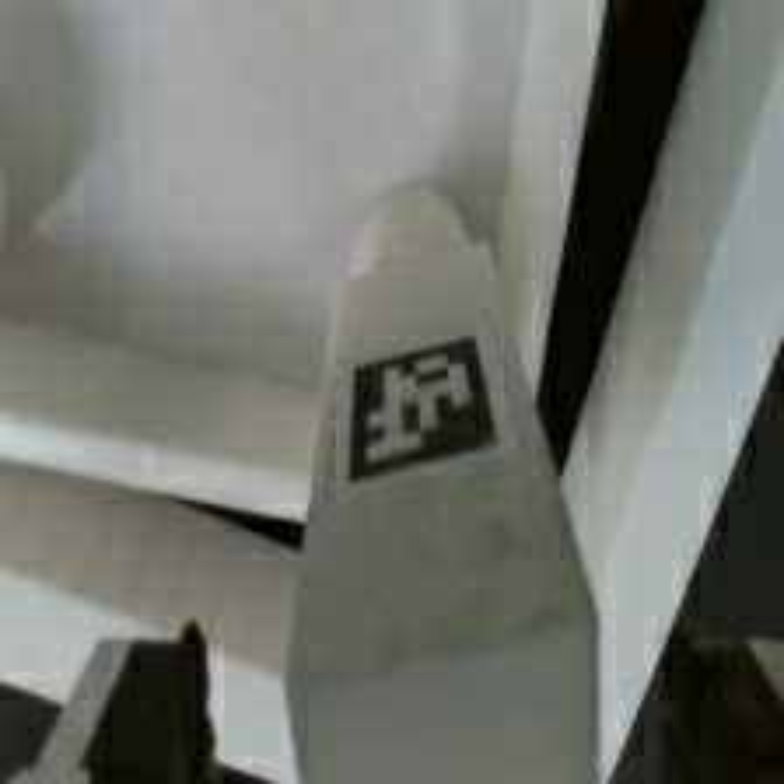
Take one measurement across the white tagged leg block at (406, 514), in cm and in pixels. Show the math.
Physical size ≈ 2.9 cm
Endpoints: (309, 514), (565, 514)
Apparent size = 565 - 309 = 256 px
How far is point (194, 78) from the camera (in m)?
0.127
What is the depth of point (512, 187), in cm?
13.2
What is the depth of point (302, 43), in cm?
12.5
